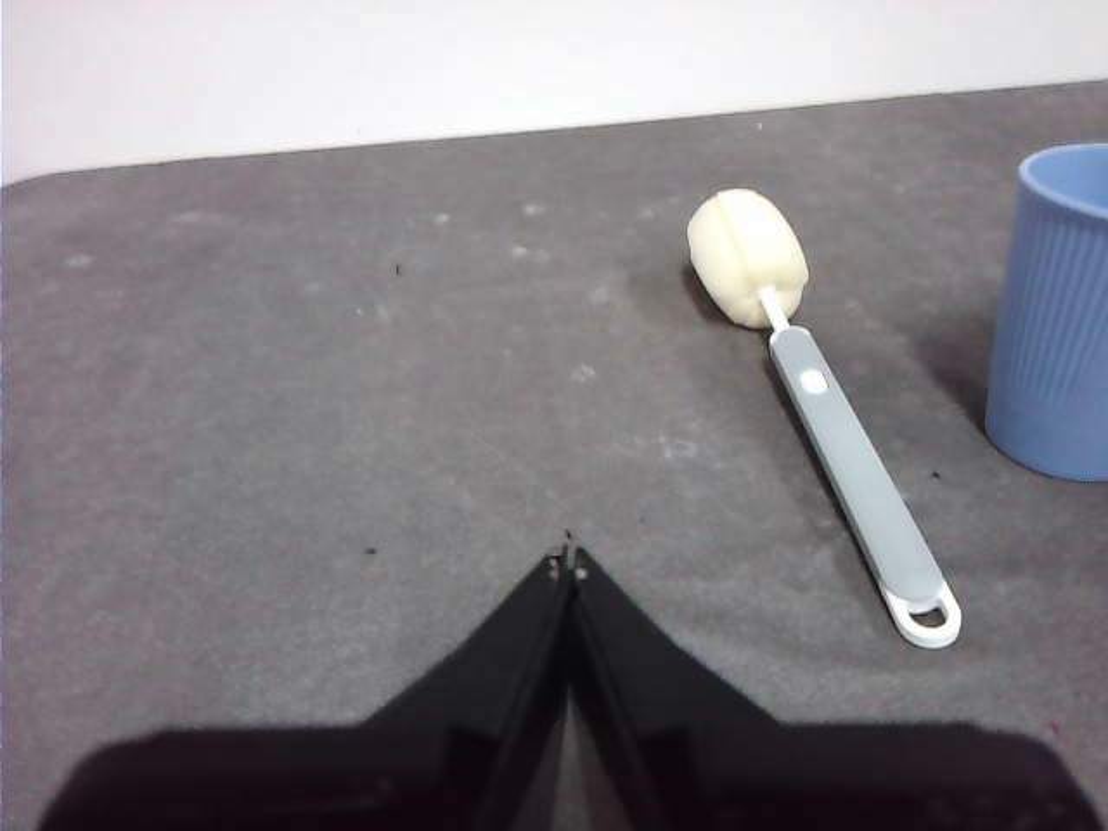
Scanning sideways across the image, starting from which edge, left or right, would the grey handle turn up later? left
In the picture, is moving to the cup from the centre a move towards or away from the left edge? away from
